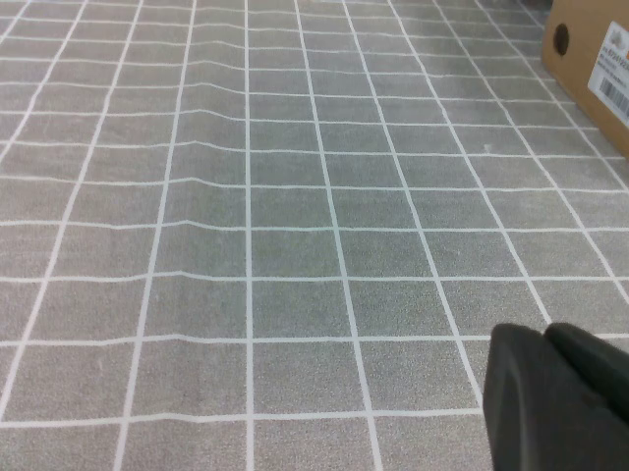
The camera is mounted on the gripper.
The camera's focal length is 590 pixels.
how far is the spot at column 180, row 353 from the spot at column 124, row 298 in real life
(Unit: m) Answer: 0.04 m.
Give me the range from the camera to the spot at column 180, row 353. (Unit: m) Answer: 0.24 m.
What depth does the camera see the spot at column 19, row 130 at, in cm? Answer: 36 cm.
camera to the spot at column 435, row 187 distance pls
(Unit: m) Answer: 0.34 m.
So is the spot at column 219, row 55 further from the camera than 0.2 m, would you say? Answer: Yes.
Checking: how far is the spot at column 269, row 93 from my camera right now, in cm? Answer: 41 cm.
